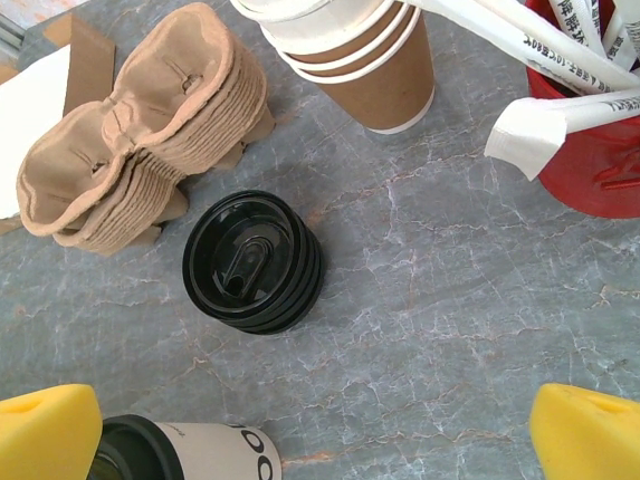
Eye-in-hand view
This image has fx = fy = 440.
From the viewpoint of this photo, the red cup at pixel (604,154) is 18 cm away.
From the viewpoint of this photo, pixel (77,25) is 48 cm away.
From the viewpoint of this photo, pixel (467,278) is 28 cm away.
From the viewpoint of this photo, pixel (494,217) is 28 cm away.
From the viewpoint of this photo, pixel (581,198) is 23 cm away.
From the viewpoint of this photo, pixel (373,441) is 28 cm away.
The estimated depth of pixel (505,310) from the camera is 26 cm.
